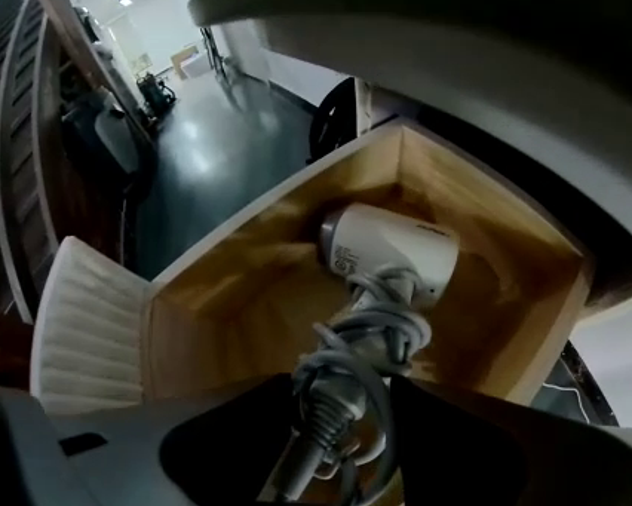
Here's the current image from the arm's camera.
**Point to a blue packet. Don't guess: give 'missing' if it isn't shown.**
missing

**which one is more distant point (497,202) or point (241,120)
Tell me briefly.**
Seen from the camera, of point (497,202) and point (241,120) the further one is point (241,120).

